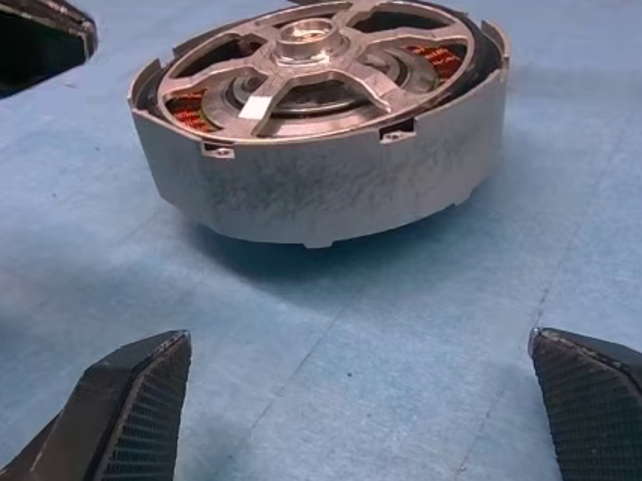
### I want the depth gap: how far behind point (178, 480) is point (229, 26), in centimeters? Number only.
7.6

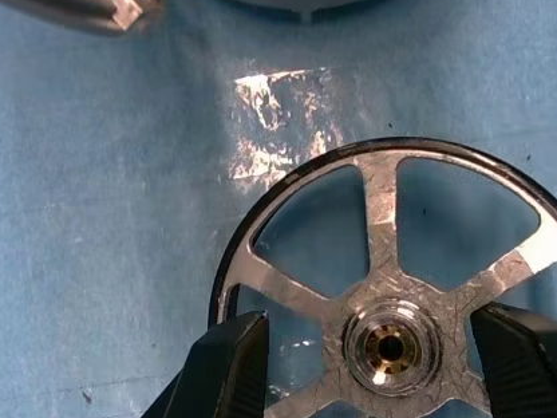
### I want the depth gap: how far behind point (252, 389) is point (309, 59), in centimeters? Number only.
4.8

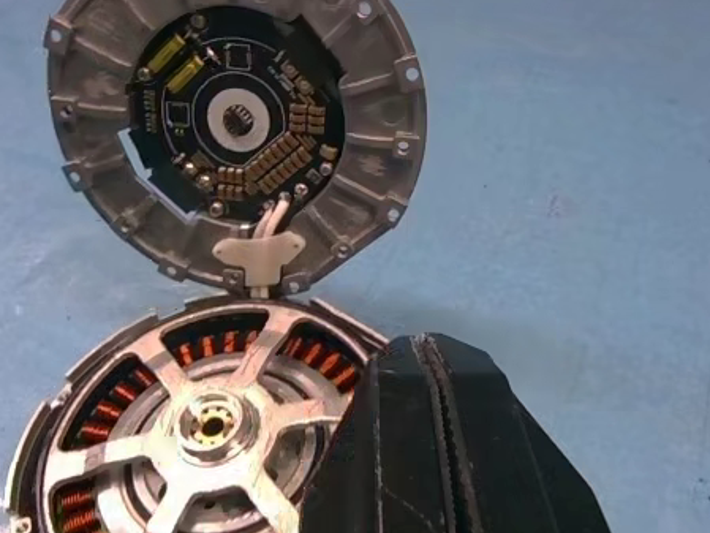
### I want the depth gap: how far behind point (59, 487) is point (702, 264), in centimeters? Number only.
8.9

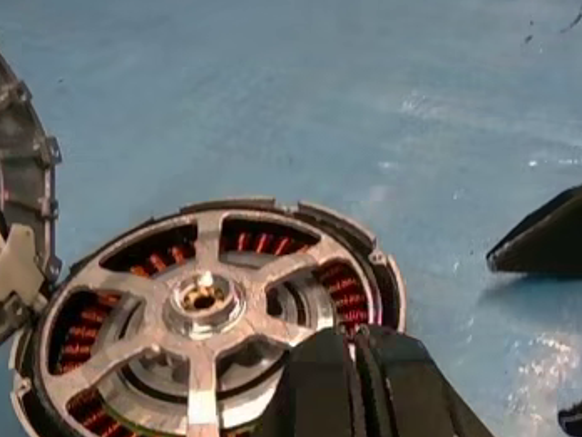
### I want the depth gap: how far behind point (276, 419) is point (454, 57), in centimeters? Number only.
24.7

